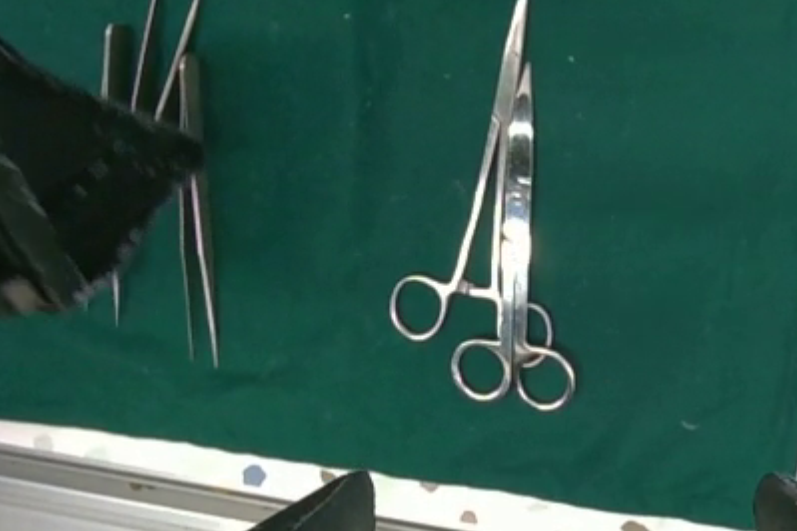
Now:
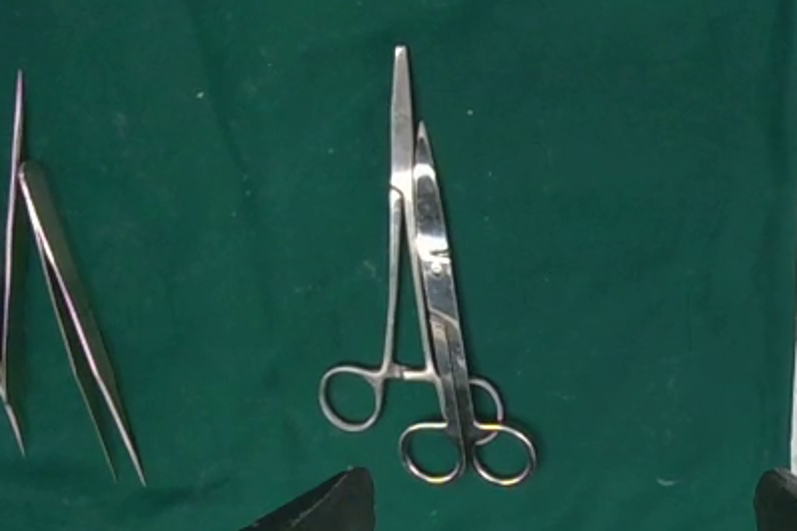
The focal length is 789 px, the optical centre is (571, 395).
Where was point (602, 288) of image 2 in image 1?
[659, 231]
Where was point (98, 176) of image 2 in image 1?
[245, 75]
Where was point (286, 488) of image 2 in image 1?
[343, 386]
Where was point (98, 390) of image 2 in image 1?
[198, 269]
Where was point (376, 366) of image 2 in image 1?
[446, 279]
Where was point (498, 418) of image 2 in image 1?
[547, 343]
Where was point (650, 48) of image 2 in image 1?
[732, 21]
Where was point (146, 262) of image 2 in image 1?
[267, 157]
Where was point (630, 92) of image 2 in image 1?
[710, 57]
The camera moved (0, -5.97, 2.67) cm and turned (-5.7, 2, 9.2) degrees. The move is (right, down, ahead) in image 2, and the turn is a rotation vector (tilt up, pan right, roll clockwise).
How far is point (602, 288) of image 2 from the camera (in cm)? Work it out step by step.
Same point in image 1: (659, 231)
Lens distortion: small
Corrected for the turn = (659, 231) rotated by (5.7, -2, -9.2) degrees = (599, 138)
Parallax in y = 138 - 288 = -150 px
Pixels from centre = 138 - 395 = -257 px
Depth = (focal length * move down - pixels from centre * move ahead) / parallax = (789 * (-5.97) - (-257) * 2.67) / (-150) = (-4710.33 - (-686.19)) / (-150) = -4024.14 / (-150) = 26.8 cm
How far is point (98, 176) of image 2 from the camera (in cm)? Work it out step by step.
Same point in image 1: (245, 75)
Lens distortion: small
Corrected for the turn = (245, 75) rotated by (5.7, -2, -9.2) degrees = (140, 37)
Parallax in y = 37 - 176 = -139 px
Pixels from centre = 37 - 395 = -358 px
Depth = (focal length * move down - pixels from centre * move ahead) / parallax = (789 * (-5.97) - (-358) * 2.67) / (-139) = (-4710.33 - (-955.86)) / (-139) = -3754.47 / (-139) = 27.0 cm
